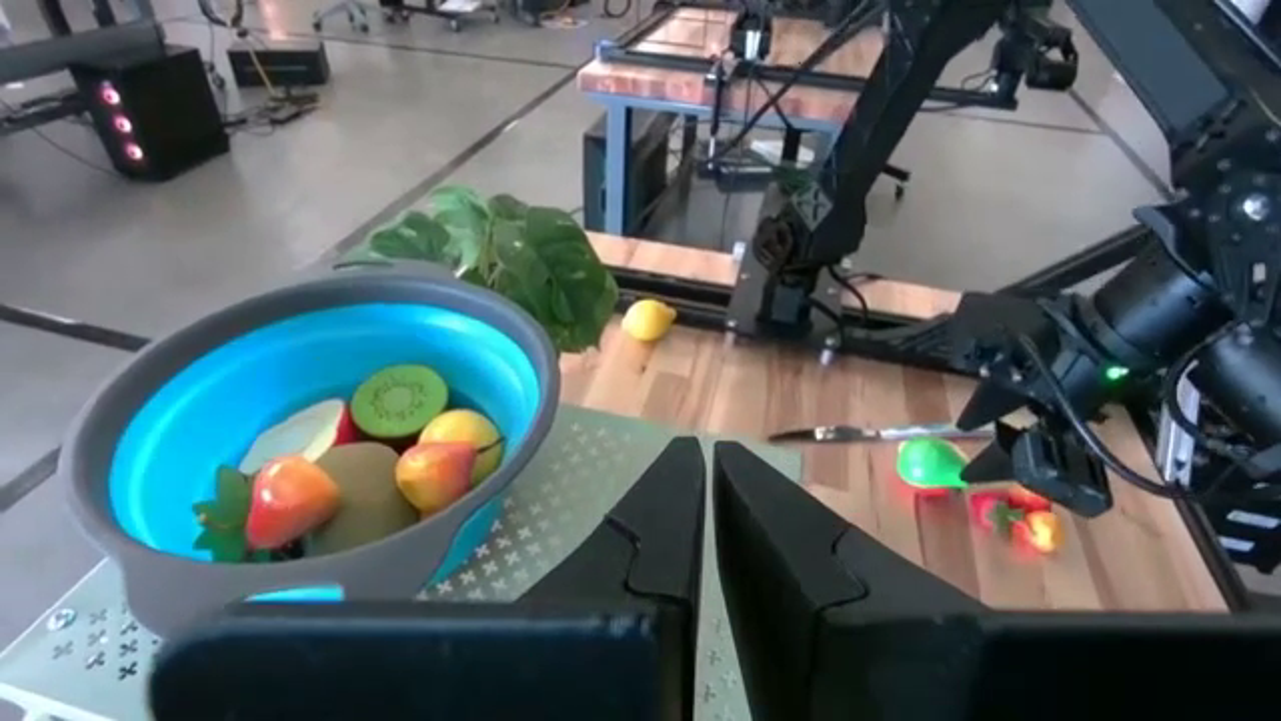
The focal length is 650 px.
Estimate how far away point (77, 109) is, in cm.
298.5
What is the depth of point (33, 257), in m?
2.419
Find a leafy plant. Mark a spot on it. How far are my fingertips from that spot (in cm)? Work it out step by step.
Where the fingertips would meet: at (704, 479), depth ≈ 11.0 cm
Leafy plant: at (513, 247), depth ≈ 43.4 cm
Ahead = object depth - fingertip depth = 43.4 - 11.0 = 32.4 cm
Right of the fingertips ≈ -9.8 cm
Down from the fingertips ≈ -9.8 cm
Distance = sqrt(ahead^2 + right^2 + down^2) = sqrt(32.4^2 + (-9.8)^2 + (-9.8)^2) = 35.2 cm
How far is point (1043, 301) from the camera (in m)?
0.419
